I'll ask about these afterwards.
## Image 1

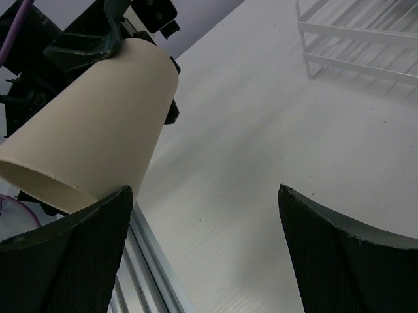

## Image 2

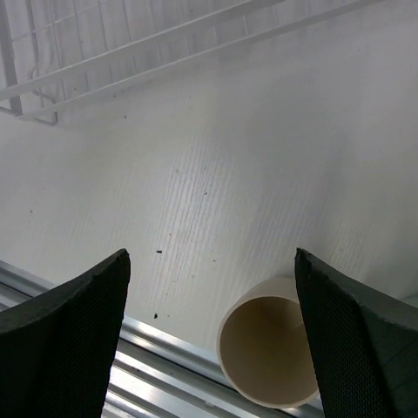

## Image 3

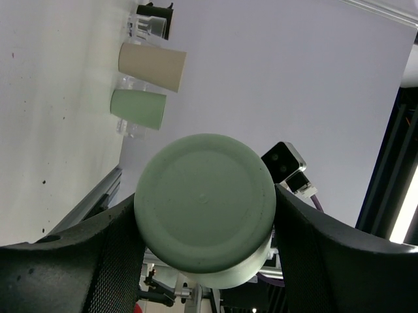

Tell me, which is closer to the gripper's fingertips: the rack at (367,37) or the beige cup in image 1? The beige cup
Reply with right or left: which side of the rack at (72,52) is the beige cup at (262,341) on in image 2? Right
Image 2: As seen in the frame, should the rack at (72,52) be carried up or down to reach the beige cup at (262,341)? Down
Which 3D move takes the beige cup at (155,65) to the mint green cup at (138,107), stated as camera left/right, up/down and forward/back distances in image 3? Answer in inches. Left by 1.4 inches; down by 3.2 inches; forward by 0.3 inches
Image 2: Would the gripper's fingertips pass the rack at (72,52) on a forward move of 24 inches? Yep
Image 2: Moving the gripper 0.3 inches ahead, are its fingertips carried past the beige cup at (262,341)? Nope
